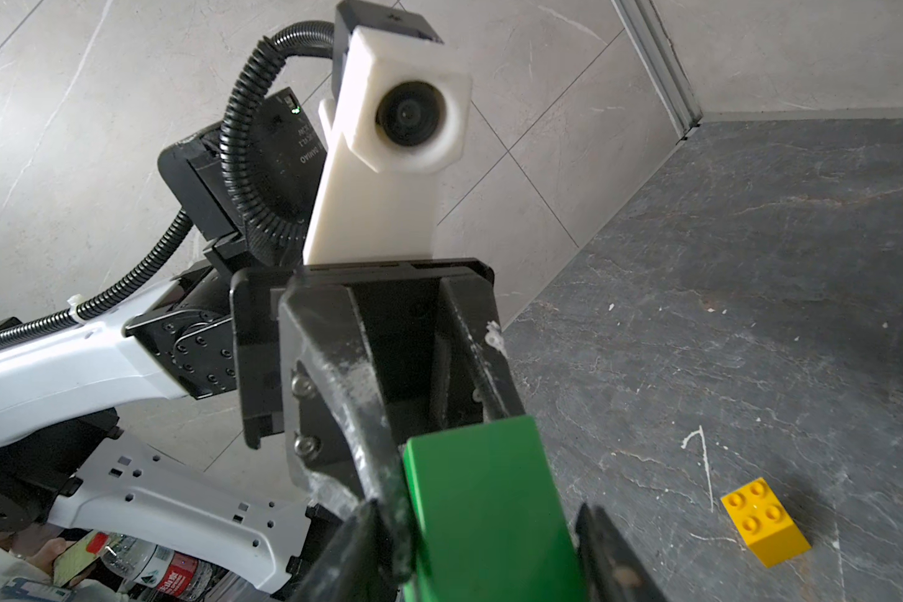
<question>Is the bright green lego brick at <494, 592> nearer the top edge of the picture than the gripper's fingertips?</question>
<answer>no</answer>
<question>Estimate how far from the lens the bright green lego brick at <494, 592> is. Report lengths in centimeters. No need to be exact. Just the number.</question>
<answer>8</answer>
